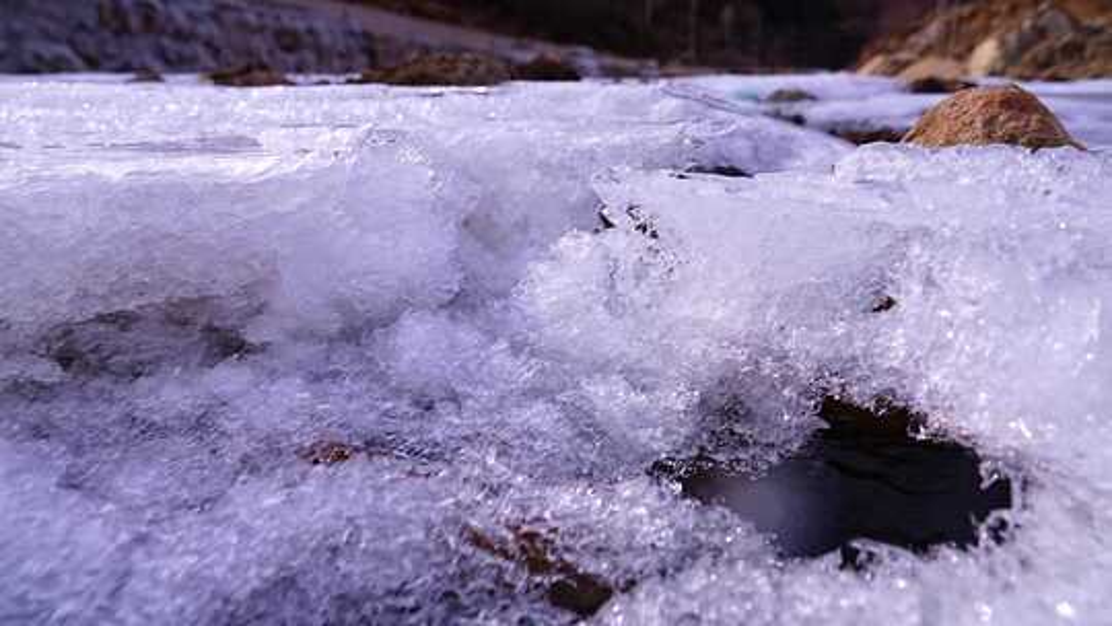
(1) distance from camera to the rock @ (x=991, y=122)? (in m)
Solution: 1.48m
